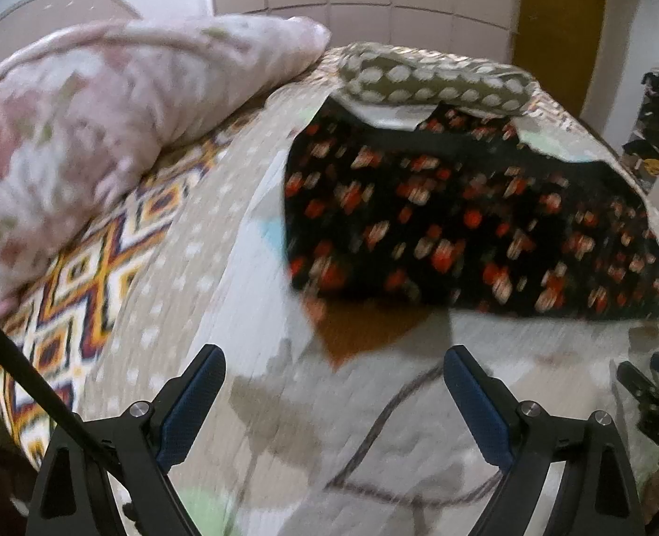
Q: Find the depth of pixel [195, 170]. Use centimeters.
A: 37.2 cm
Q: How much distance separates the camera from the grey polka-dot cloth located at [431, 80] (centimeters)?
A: 43.1 cm
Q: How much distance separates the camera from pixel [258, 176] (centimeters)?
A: 33.3 cm
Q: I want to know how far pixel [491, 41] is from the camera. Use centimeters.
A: 132.2 cm
